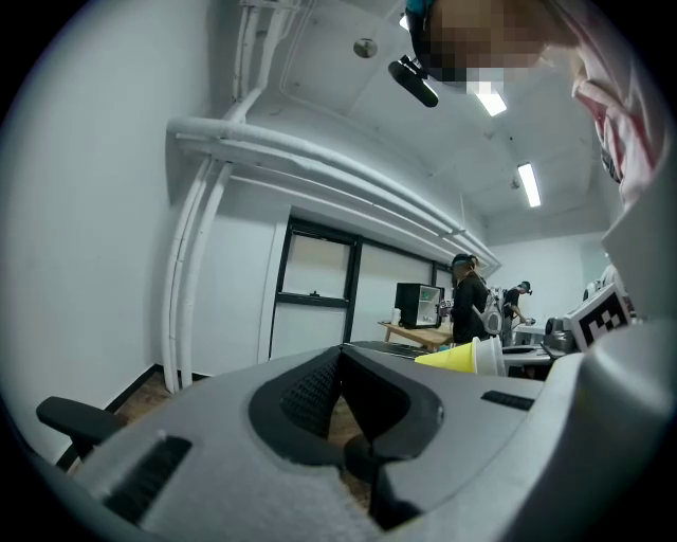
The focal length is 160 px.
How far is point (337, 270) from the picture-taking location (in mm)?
1947

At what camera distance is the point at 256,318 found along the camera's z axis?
1.256 meters

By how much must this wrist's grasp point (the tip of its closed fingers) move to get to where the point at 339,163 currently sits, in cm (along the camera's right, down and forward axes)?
(-0.2, -85.0, 98.0)

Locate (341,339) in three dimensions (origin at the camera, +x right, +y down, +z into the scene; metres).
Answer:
(0.036, 0.883, 1.881)

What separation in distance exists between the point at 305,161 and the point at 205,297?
1397mm

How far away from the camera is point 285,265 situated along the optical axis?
1659 millimetres

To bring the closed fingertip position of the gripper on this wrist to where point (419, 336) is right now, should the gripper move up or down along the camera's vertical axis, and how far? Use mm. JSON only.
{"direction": "down", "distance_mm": 528}

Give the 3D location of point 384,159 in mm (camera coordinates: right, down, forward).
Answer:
(640, -1506, 1917)

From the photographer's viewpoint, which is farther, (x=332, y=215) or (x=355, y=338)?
(x=355, y=338)

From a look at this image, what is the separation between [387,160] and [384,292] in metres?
1.876

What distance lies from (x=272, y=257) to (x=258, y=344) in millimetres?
780

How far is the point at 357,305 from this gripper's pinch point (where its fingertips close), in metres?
1.939

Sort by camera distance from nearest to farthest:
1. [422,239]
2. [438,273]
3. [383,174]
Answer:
[383,174] → [422,239] → [438,273]

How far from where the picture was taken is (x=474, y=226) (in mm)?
3001

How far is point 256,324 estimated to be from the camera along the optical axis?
125.0cm

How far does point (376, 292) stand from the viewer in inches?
83.64

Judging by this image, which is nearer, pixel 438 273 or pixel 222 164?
pixel 222 164

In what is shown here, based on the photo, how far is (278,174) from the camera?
1.314 m

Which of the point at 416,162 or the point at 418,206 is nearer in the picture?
the point at 418,206

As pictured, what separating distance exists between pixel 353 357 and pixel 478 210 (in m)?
4.648

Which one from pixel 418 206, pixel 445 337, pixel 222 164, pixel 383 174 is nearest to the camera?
pixel 222 164

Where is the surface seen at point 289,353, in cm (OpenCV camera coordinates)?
(-54.2, 94.4, 161.1)

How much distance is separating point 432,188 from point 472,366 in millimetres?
3056

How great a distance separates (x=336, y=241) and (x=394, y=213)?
0.786m

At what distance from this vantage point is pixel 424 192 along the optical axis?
7.348ft

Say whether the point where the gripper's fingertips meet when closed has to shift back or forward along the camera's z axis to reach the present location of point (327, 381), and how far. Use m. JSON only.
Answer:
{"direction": "back", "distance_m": 0.025}

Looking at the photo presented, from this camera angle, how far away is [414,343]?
7.961 ft
